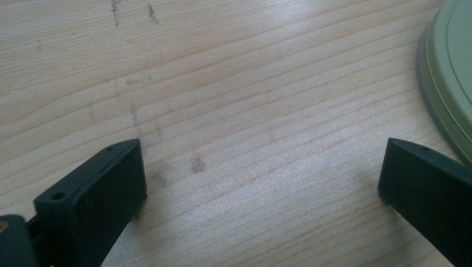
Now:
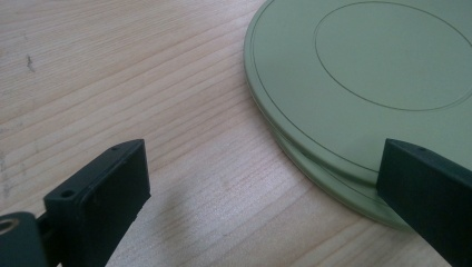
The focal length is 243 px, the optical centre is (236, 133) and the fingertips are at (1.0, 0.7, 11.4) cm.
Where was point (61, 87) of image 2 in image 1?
[189, 44]
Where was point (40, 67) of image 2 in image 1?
[164, 18]
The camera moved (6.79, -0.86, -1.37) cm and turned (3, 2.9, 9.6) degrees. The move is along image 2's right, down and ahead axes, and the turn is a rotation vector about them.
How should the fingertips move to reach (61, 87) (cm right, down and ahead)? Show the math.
In image 1: (189, 44)
Lens distortion: small
Corrected for the turn = (189, 44) rotated by (-3, -2.9, -9.6) degrees = (164, 67)
Shift in x = 164 − 61 = 103 px
Pixels from centre = 164 − 236 = -72 px
Depth = (focal length × move right − pixels from centre × move ahead) / shift = (243 × 6.79 − (-72) × (-1.37)) / 103 = (1649.97 − 98.64) / 103 = 1551.33 / 103 = 15.1 cm
Right of the camera = (x − centre x) × depth / focal length = (61 − 236) × 15.1 / 243 = -10.9 cm
Down from the camera = (y − centre y) × depth / focal length = (87 − 133) × 15.1 / 243 = -2.9 cm
From the fingertips = (right, down, depth) − fingertips = (-10.9, -2.9, 15.1) − (1.0, 0.7, 11.4) = (-11.9, -3.6, 3.7) cm
If I closed now, would that point be between the fingertips? no
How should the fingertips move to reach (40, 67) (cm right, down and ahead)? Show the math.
In image 1: (164, 18)
Lens distortion: small
Corrected for the turn = (164, 18) rotated by (-3, -2.9, -9.6) degrees = (135, 46)
Shift in x = 135 − 40 = 95 px
Pixels from centre = 135 − 236 = -101 px
Depth = (focal length × move right − pixels from centre × move ahead) / shift = (243 × 6.79 − (-101) × (-1.37)) / 95 = (1649.97 − 138.37) / 95 = 1511.6 / 95 = 15.9 cm
Right of the camera ≈ -13.0 cm
Down from the camera ≈ -4.4 cm
From the fingertips = (right, down, depth) − fingertips = (-13.0, -4.4, 15.9) − (1.0, 0.7, 11.4) = (-14.0, -5.1, 4.5) cm
If I closed now, would that point be between the fingertips? no
